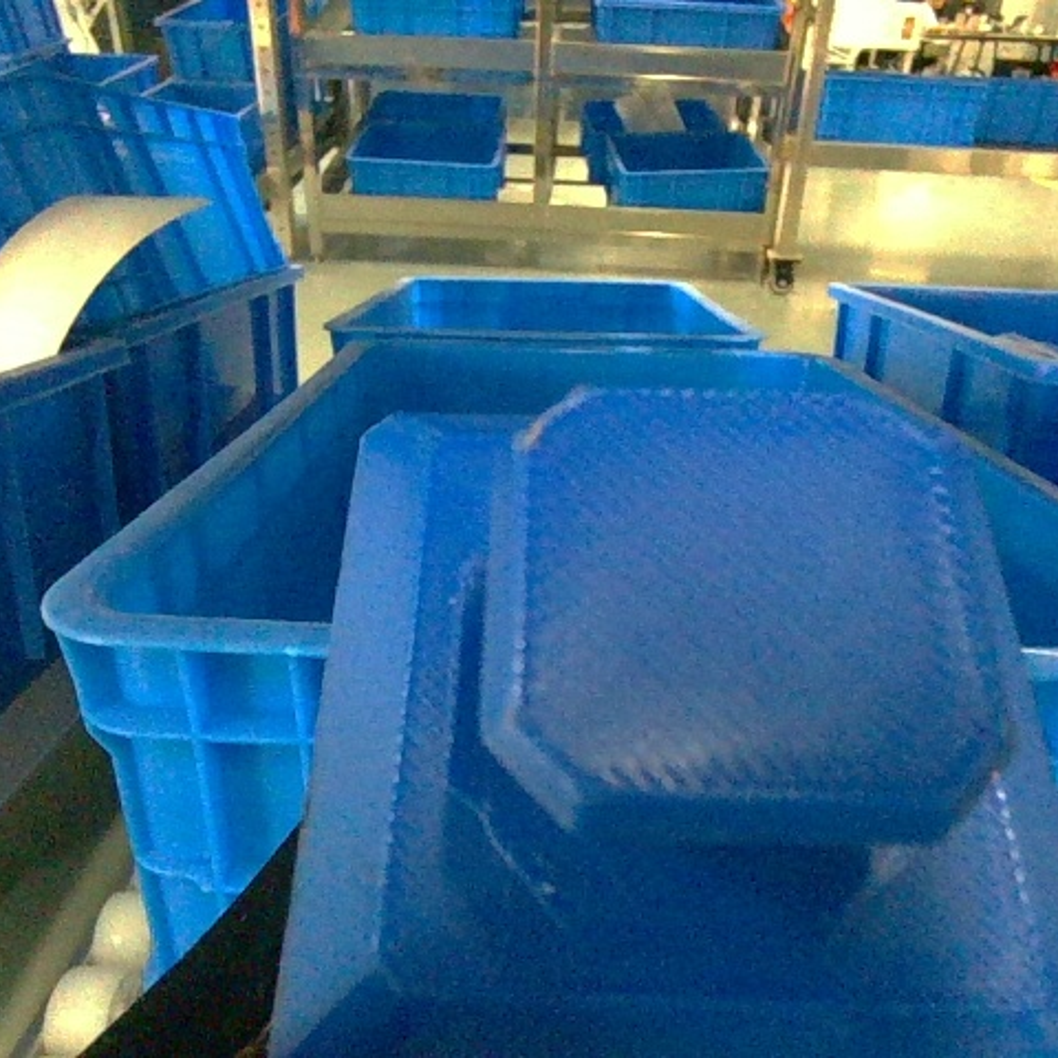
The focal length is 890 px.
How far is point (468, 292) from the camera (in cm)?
101.3
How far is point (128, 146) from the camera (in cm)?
65.7
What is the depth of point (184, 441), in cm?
70.8
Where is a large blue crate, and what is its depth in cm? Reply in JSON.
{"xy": [611, 314], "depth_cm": 101.6}
